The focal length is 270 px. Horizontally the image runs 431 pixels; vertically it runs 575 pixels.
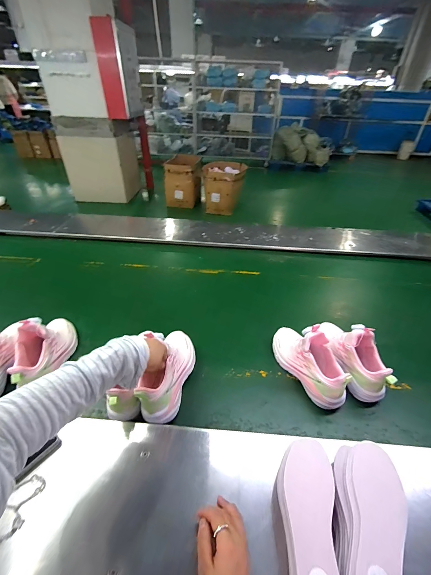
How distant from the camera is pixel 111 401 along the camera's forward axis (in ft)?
1.666

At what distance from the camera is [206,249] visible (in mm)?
1152

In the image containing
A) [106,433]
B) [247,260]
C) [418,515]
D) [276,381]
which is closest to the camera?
[418,515]

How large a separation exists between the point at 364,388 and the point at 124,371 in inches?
20.34

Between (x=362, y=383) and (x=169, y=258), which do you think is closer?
(x=362, y=383)

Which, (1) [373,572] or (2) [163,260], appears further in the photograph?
(2) [163,260]

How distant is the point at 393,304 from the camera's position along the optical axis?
3.104ft

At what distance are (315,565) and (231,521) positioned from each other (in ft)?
0.387

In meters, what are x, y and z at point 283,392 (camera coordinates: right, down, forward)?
(0.164, 0.251, 0.627)

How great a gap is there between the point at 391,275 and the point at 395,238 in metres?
0.271

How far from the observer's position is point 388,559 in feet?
1.114

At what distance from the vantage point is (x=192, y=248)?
116.3 cm

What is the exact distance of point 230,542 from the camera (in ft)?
1.154

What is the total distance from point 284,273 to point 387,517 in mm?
736

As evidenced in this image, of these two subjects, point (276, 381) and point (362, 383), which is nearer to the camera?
point (362, 383)

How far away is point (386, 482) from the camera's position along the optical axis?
1.323 feet

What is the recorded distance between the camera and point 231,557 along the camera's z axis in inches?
13.43

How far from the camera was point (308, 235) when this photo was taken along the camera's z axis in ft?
4.093

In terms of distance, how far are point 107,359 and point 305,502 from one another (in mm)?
365

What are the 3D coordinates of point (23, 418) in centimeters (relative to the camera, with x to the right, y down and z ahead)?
(-23.2, 15.9, 32.6)

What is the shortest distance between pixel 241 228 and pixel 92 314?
761 millimetres

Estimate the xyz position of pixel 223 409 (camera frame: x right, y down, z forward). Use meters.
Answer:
(0.020, 0.278, 0.604)

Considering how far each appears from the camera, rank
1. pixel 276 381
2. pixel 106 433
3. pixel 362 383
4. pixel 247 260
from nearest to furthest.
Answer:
pixel 362 383, pixel 276 381, pixel 106 433, pixel 247 260
